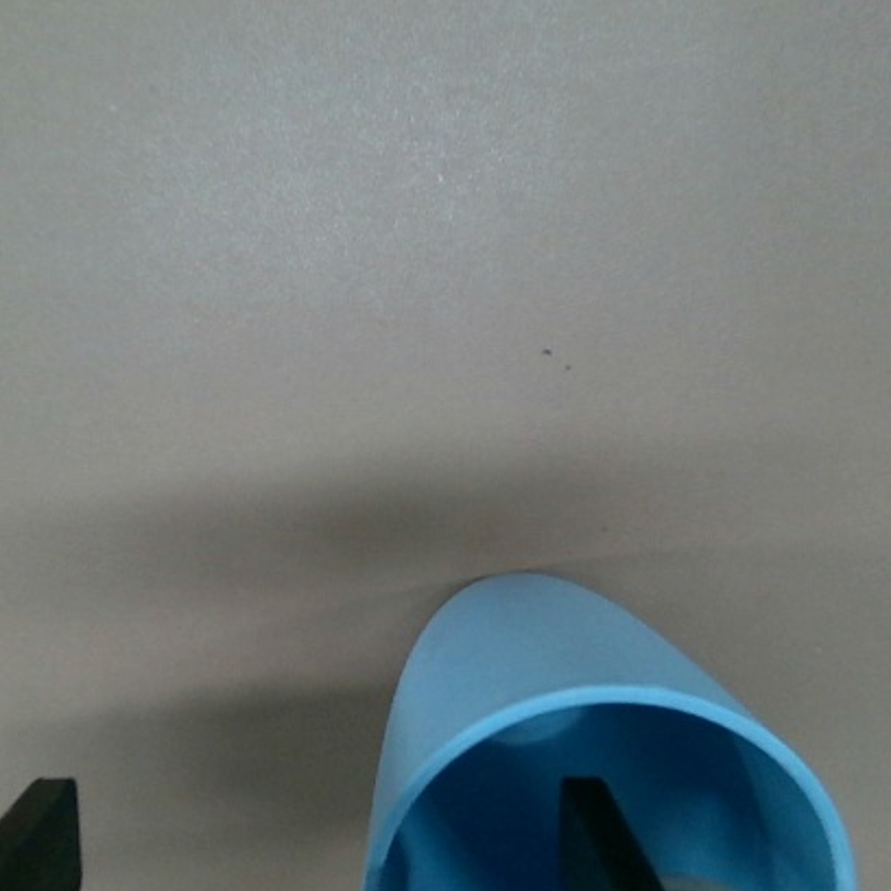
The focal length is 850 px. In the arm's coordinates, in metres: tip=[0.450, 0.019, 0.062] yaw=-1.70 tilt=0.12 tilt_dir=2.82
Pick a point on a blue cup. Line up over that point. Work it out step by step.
Blue cup: pixel (533, 686)
Going straight down, the gripper lands at: (339, 670)
Error right in the picture ≈ 0.037 m
Error up in the picture ≈ 0.031 m
Picture right, in the arm's axes = (cos(yaw), sin(yaw)) = (cos(-1.70), sin(-1.70)) = (-0.129, -0.992)
Picture up, in the arm's axes = (-sin(yaw), cos(yaw)) = (0.992, -0.129)
Move = error right · picture right + error up · picture up = 0.037 · (-0.129, -0.992) + 0.031 · (0.992, -0.129) = (0.026, -0.041) m
New position = tip + move = (0.450, 0.019) + (0.026, -0.041) = (0.476, -0.022) m
Distance to move = √(0.026² + (-0.041)²) = 0.049 m
Lined up to begin with (within 0.02 m)? 0.049 ≥ 0.02, so no
